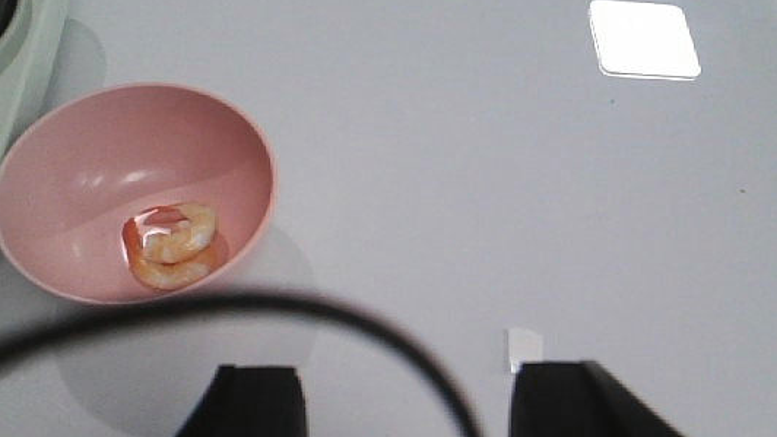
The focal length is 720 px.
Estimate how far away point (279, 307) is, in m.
0.39
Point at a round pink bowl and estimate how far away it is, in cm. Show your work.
Pixel: (123, 151)
Opposite edges: (110, 90), (154, 297)
Size in the image = √((154 - 110)² + (297 - 90)²) = 212 px
True size ≈ 11.4 cm
Distance from the camera = focal length × true size / size in the image = 720 × 11.4 / 212 = 38.7 cm
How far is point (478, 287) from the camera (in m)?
0.41
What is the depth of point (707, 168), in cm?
47.3
